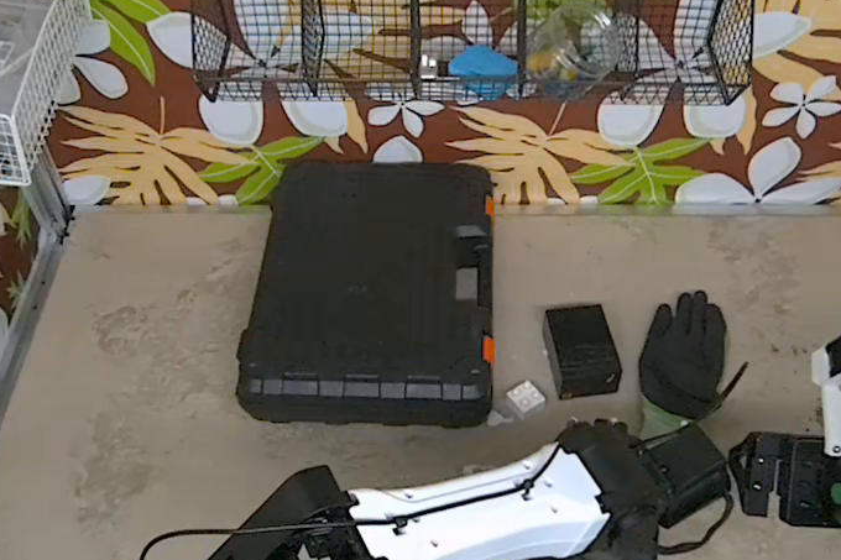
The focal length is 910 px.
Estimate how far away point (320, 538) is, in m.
0.55
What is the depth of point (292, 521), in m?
0.51
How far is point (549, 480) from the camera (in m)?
0.59
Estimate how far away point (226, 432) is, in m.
1.02
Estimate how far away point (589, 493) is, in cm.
59.8
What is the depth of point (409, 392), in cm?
96.5
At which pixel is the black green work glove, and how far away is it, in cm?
(682, 350), 107.1 cm
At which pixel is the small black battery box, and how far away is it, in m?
(588, 361), 1.018 m
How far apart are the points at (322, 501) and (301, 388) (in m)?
0.46
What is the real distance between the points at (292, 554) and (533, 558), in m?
0.15
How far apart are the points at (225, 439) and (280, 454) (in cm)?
6.7
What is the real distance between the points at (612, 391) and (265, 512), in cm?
58.3
